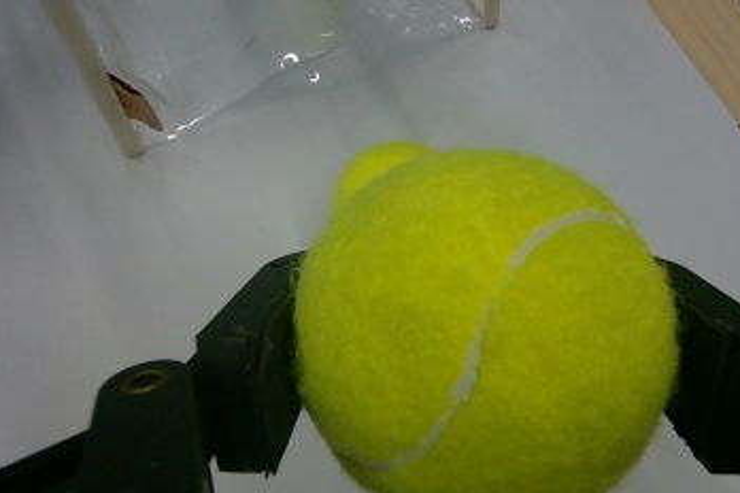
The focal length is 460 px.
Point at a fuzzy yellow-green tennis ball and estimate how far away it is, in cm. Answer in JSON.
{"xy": [485, 317], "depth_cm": 6.1}
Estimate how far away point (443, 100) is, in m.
0.285
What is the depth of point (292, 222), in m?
0.255
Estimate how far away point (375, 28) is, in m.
0.296
